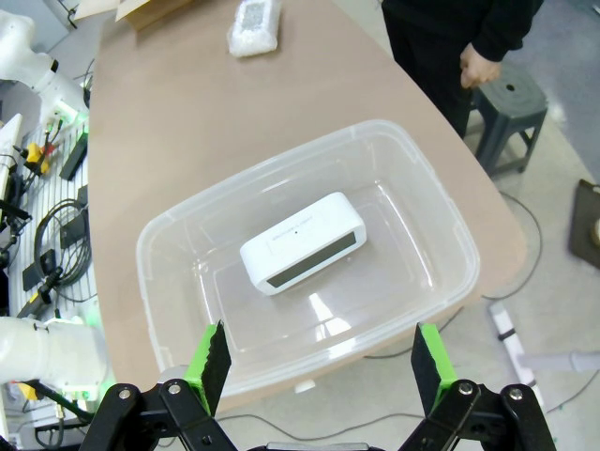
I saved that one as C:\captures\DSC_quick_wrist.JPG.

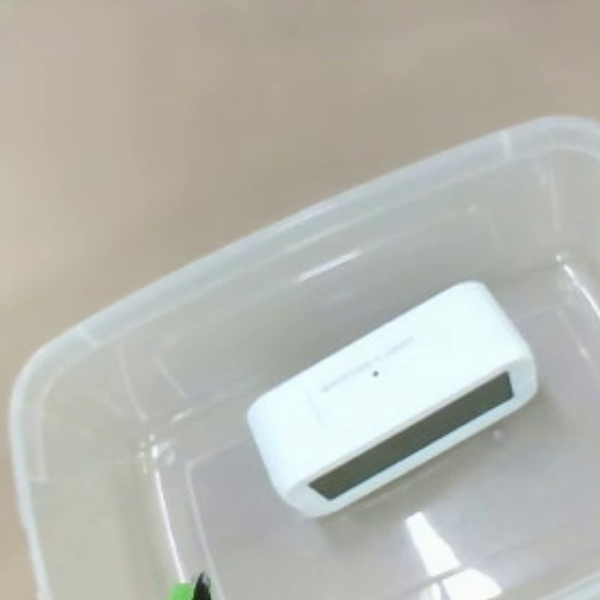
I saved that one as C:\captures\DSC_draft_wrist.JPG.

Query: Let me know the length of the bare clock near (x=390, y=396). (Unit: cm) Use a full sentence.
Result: In real life, the bare clock near (x=390, y=396) is about 13.3 cm long.
